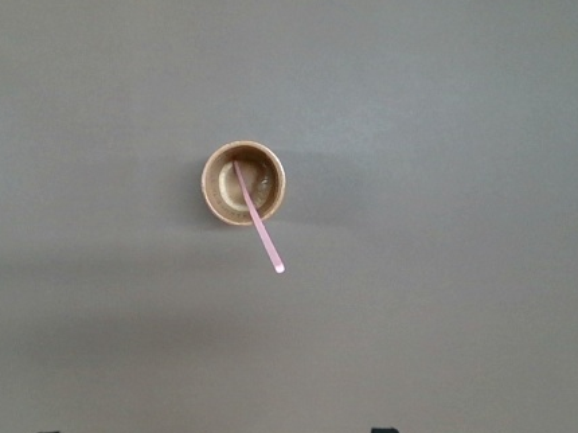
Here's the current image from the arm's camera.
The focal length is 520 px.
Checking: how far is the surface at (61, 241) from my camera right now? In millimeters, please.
About 617 millimeters.
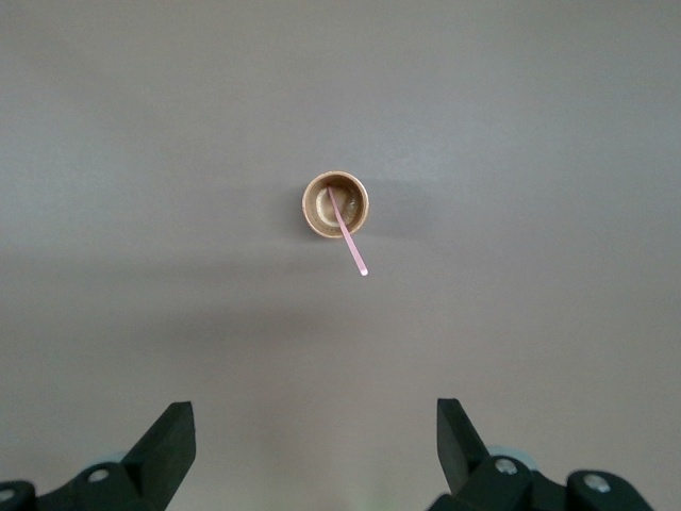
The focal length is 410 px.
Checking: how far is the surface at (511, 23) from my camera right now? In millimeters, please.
About 583 millimeters.
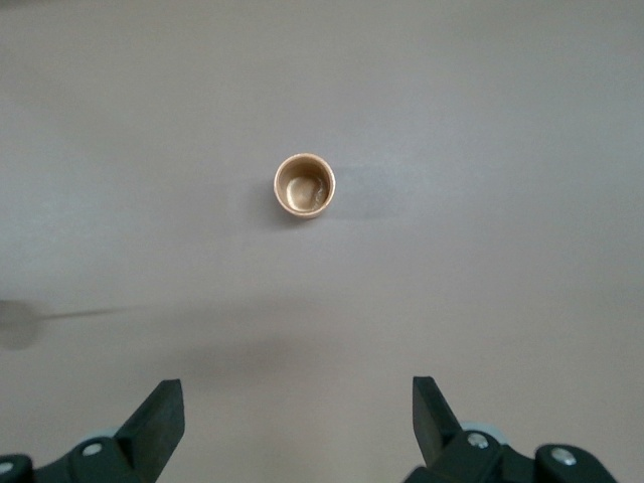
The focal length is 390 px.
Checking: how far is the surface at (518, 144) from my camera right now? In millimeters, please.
About 639 millimeters.
